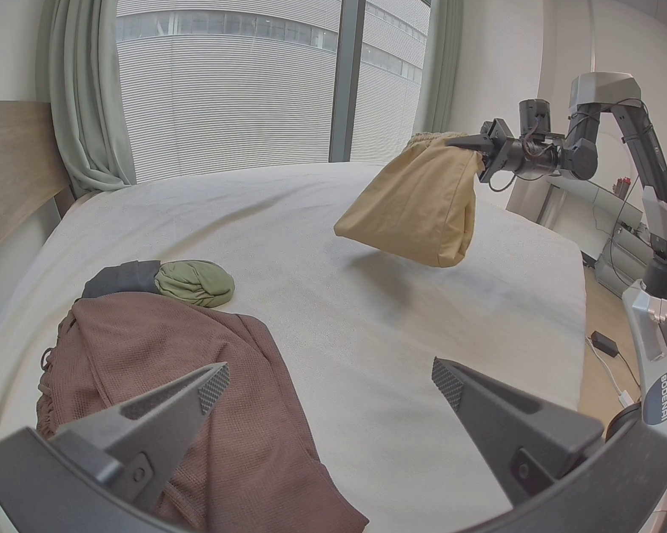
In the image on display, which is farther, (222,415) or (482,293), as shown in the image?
(482,293)

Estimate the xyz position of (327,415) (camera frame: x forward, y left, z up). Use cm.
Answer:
(21.4, 0.5, -16.2)

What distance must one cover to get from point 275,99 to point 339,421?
1.47 meters

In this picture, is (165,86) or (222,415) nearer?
(222,415)

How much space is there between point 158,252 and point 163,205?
12.89 inches

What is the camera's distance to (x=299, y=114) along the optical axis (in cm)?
120.1

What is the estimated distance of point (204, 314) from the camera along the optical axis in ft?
0.86

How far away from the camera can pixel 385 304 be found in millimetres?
361

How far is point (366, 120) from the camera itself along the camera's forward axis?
141.1cm

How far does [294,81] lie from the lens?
1062 millimetres

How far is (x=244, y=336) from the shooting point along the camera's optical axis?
0.27 meters

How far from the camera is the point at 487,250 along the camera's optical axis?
1.807ft

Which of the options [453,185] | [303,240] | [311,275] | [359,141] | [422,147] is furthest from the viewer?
[359,141]

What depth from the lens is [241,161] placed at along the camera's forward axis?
115.1cm

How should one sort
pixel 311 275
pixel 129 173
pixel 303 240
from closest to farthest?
pixel 311 275 → pixel 303 240 → pixel 129 173

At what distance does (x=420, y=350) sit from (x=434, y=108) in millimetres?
2022

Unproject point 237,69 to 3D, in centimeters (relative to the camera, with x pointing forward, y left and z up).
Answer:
(84.7, 50.6, 104.2)

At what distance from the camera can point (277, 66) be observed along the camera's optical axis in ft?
3.12

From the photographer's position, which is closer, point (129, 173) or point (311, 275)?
point (311, 275)

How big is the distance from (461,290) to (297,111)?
137.3cm

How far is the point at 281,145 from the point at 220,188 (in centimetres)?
69.1

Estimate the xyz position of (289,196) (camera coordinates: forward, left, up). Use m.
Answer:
(0.715, 0.147, 0.237)

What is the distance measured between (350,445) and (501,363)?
0.25m
